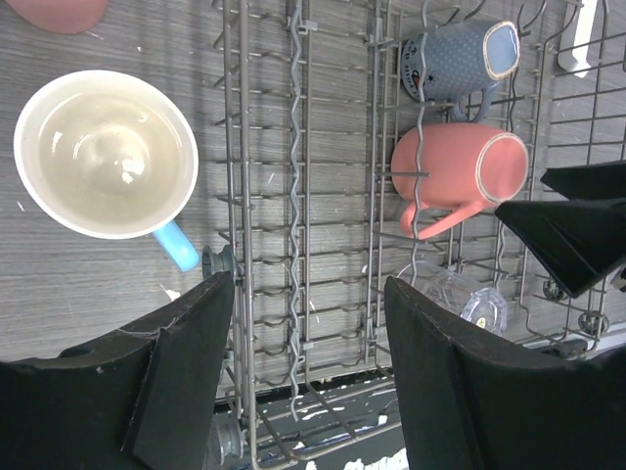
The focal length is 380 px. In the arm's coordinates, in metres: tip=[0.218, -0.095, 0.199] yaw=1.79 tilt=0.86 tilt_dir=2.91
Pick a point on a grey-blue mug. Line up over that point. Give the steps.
Grey-blue mug: pixel (460, 61)
Spot straight below the gripper: (205, 230)
Offset right in the picture ~ 0.197 m
Offset up in the picture ~ 0.142 m
Picture right, in the arm's axes = (cos(yaw), sin(yaw)) = (cos(1.79), sin(1.79)) = (-0.217, 0.976)
Picture up, in the arm's axes = (-sin(yaw), cos(yaw)) = (-0.976, -0.217)
Move = offset right * picture right + offset up * picture up = 0.197 * (-0.217, 0.976) + 0.142 * (-0.976, -0.217) = (-0.181, 0.161) m
Goal = tip + move = (0.218, -0.095) + (-0.181, 0.161) = (0.037, 0.066) m
Length of the move = sqrt((-0.181)**2 + 0.161**2) = 0.242 m
Lined up before the move (within 0.02 m)? 0.242 >= 0.02, so no
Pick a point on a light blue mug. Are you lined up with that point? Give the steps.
Light blue mug: pixel (106, 156)
Spot straight below the gripper: (205, 230)
Offset right in the picture ~ -0.071 m
Offset up in the picture ~ 0.057 m
Picture right, in the arm's axes = (cos(yaw), sin(yaw)) = (cos(1.79), sin(1.79)) = (-0.217, 0.976)
Picture up, in the arm's axes = (-sin(yaw), cos(yaw)) = (-0.976, -0.217)
Move = offset right * picture right + offset up * picture up = -0.071 * (-0.217, 0.976) + 0.057 * (-0.976, -0.217) = (-0.040, -0.082) m
Goal = tip + move = (0.218, -0.095) + (-0.040, -0.082) = (0.178, -0.177) m
Length of the move = sqrt((-0.040)**2 + (-0.082)**2) = 0.091 m
Lined up (within 0.02 m)? 0.091 >= 0.02, so no
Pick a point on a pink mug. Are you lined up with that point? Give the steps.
Pink mug: pixel (455, 176)
Spot straight below the gripper: (205, 230)
Offset right in the picture ~ 0.182 m
Offset up in the picture ~ 0.045 m
Picture right, in the arm's axes = (cos(yaw), sin(yaw)) = (cos(1.79), sin(1.79)) = (-0.217, 0.976)
Picture up, in the arm's axes = (-sin(yaw), cos(yaw)) = (-0.976, -0.217)
Move = offset right * picture right + offset up * picture up = 0.182 * (-0.217, 0.976) + 0.045 * (-0.976, -0.217) = (-0.083, 0.168) m
Goal = tip + move = (0.218, -0.095) + (-0.083, 0.168) = (0.135, 0.073) m
Length of the move = sqrt((-0.083)**2 + 0.168**2) = 0.187 m
Lined up (within 0.02 m)? 0.187 >= 0.02, so no
